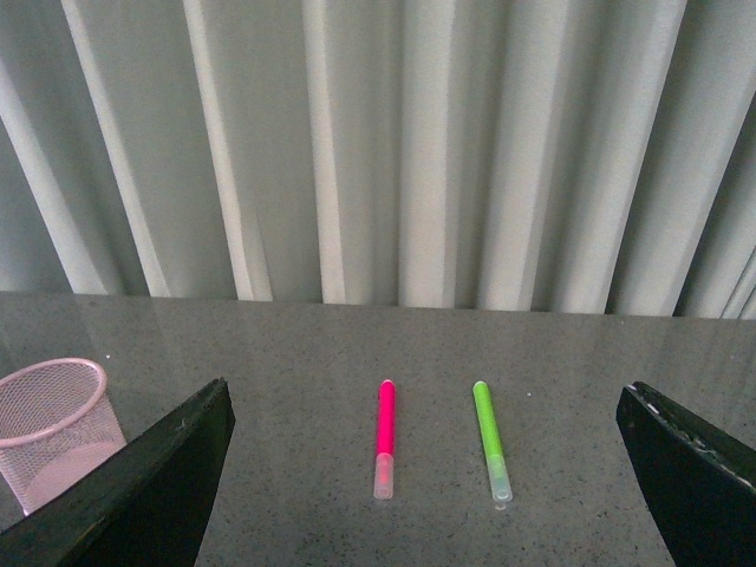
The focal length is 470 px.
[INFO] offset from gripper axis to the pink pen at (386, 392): Left by 0.1 cm / down by 25.9 cm
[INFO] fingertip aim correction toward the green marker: Right by 9.3 cm / down by 25.8 cm
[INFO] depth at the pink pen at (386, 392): 47.6 cm
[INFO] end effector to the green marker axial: 23.1 cm
